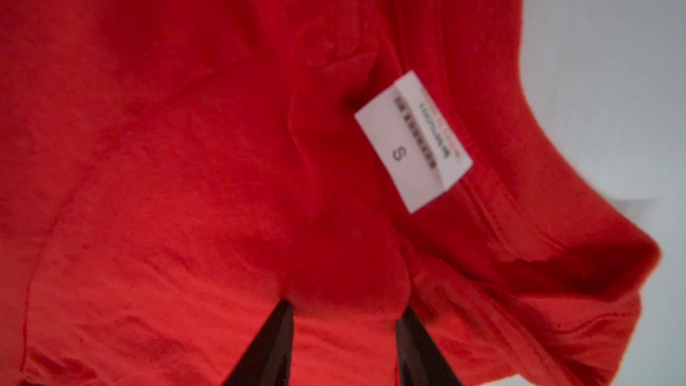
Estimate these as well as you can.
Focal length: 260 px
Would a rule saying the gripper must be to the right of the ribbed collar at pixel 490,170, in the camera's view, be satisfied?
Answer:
no
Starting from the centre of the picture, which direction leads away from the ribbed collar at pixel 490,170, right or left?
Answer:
left
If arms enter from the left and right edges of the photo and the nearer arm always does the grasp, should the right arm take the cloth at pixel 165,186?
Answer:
no
